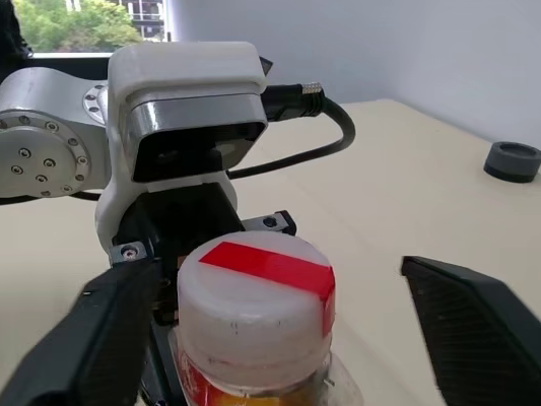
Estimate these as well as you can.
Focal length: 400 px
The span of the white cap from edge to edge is 3.7 cm.
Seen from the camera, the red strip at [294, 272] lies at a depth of 9.7 cm.
